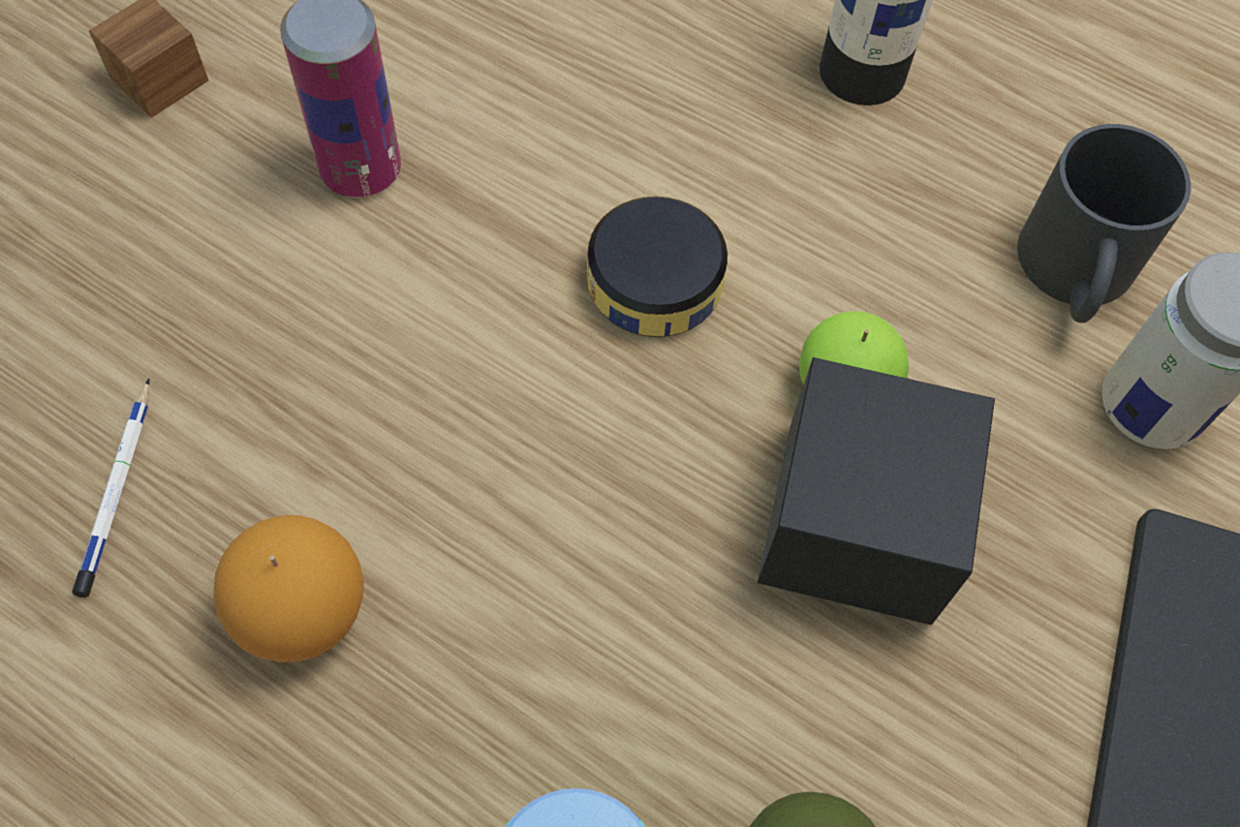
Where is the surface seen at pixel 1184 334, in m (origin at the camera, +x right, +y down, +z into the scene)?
(0.298, -0.042, 0.701)

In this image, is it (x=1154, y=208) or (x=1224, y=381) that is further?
(x=1154, y=208)

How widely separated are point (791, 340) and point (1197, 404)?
232 millimetres

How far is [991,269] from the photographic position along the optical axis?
843mm

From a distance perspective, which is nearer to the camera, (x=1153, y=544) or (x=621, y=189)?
(x=1153, y=544)

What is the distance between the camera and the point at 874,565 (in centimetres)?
68.1

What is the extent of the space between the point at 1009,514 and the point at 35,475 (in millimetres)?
560

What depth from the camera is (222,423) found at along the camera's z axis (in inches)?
30.64

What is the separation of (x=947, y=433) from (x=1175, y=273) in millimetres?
257

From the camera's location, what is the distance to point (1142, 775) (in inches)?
27.17

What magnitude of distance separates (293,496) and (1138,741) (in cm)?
48.0

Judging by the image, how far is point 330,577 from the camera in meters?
0.67

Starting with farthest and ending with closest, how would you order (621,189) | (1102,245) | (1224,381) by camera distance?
1. (621,189)
2. (1102,245)
3. (1224,381)

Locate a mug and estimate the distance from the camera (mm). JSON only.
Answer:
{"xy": [1116, 192], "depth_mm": 838}

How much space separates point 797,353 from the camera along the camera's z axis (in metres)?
0.81

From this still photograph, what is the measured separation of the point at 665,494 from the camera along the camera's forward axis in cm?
76.7

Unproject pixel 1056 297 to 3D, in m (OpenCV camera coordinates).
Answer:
(0.274, -0.073, 0.833)

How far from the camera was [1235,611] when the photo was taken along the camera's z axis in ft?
2.40
